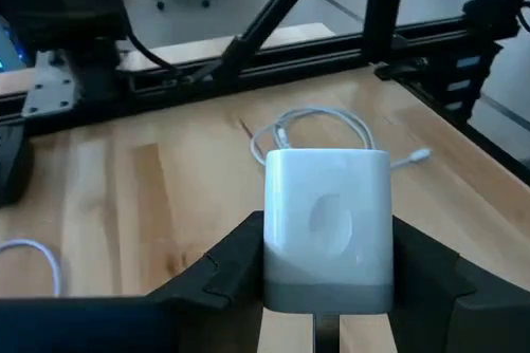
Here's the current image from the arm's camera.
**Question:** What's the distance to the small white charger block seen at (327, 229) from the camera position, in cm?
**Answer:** Approximately 8.0 cm.

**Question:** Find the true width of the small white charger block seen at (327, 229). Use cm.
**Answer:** I'd say 3.0 cm.

